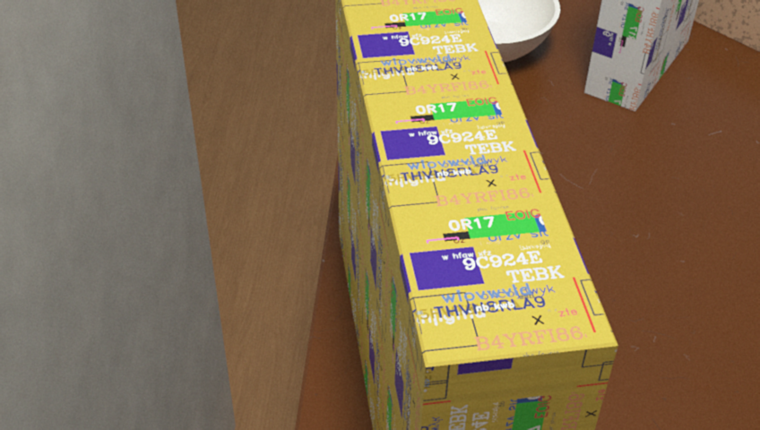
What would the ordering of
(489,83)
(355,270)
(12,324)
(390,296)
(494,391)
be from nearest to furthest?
(494,391), (390,296), (489,83), (355,270), (12,324)

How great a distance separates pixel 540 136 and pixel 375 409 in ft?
0.777

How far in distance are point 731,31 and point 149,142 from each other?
0.508 meters

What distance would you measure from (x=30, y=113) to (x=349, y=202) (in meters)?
0.279

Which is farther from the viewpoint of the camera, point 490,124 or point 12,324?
point 12,324

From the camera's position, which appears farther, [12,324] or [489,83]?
[12,324]

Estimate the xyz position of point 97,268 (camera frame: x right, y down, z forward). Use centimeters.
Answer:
(-22.0, 4.1, 79.8)

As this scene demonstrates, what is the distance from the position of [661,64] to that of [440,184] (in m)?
0.350

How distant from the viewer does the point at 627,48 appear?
60.3 centimetres

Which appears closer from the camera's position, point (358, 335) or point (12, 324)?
point (358, 335)

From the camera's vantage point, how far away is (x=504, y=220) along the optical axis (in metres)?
0.326

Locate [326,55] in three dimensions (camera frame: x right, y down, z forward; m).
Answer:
(-0.111, -0.332, 2.143)

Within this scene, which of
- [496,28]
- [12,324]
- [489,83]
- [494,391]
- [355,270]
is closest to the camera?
[494,391]

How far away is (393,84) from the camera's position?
37.7cm

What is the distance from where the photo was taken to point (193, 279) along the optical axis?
3.742 feet

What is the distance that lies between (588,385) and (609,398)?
0.587 ft

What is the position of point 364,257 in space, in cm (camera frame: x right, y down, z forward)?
(-0.6, 1.8, 42.5)

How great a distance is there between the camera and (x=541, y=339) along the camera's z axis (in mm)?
292

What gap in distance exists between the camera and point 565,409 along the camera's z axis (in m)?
0.310

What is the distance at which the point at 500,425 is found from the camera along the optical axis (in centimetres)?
31.0

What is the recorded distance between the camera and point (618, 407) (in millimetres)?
469

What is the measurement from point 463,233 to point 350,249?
0.167 m

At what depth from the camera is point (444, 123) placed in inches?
14.23
